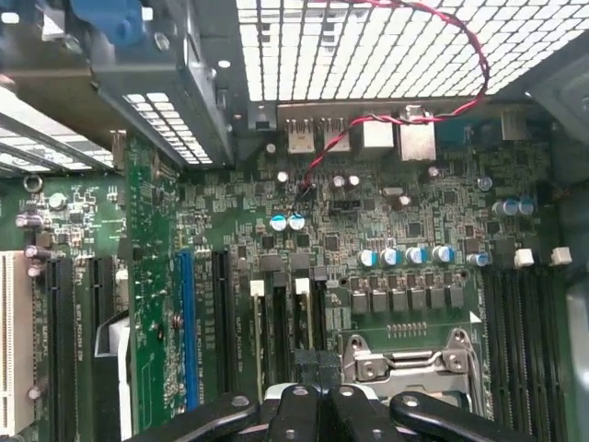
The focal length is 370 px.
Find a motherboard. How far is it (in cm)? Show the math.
Position in the image: (385, 266)
Opposite edges: (32, 300), (563, 279)
Apparent size = √((563 − 32)² + (300 − 279)²) = 531 px
Physical size ≈ 28.3 cm
Depth = focal length × physical size ÷ apparent size = 370 × 28.3 ÷ 531 = 19.7 cm
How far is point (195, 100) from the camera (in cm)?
10.7
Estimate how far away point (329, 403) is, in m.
0.121
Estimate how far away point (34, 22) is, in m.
0.083
